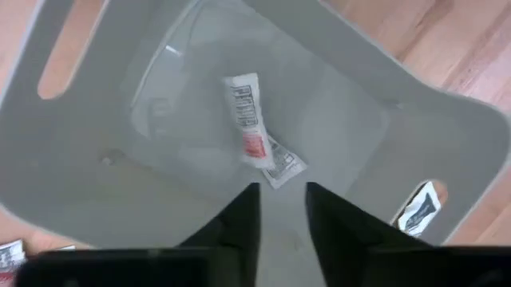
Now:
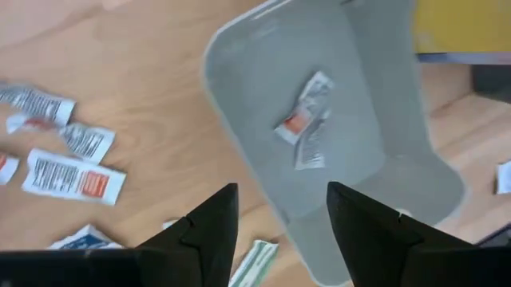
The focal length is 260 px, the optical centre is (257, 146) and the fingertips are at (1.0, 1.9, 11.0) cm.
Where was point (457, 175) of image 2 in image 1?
[493, 108]
